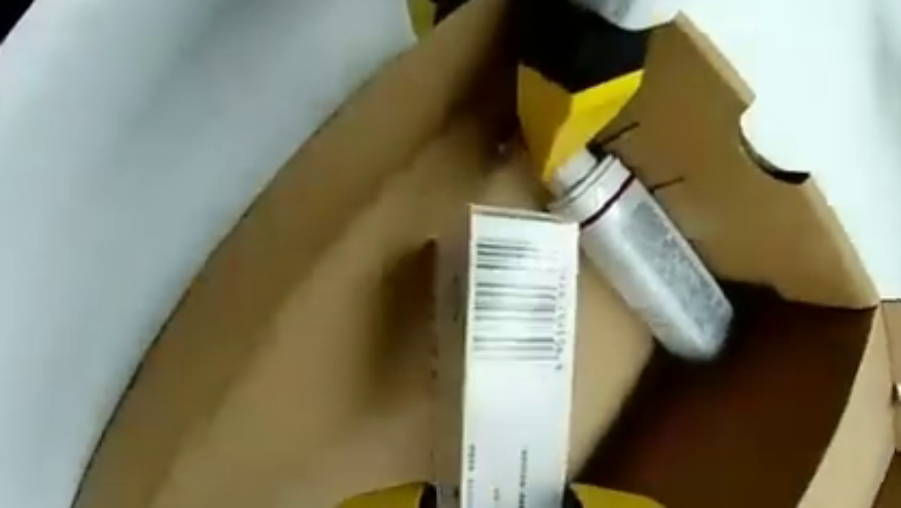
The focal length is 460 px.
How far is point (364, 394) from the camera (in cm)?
15.6
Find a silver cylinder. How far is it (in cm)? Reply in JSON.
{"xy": [647, 269], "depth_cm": 15.9}
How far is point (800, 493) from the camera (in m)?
0.103
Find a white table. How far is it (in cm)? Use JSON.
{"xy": [102, 210], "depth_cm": 13.1}
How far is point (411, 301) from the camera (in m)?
0.162
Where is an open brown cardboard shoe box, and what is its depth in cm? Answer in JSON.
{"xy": [275, 405], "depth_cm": 14.8}
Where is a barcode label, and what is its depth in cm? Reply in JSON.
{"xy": [515, 301], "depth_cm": 10.5}
